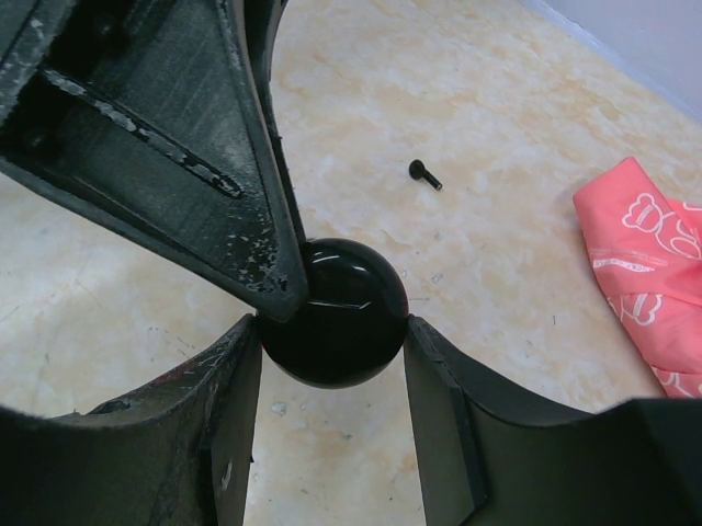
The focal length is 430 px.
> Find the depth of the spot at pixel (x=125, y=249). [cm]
29.8 cm.
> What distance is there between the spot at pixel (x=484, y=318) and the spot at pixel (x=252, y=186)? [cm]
24.0 cm.
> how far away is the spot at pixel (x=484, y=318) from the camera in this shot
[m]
0.308 m.
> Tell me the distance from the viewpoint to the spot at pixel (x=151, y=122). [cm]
10.0 cm.
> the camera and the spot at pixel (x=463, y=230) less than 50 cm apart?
Yes.
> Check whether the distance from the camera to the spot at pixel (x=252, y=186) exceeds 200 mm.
No.
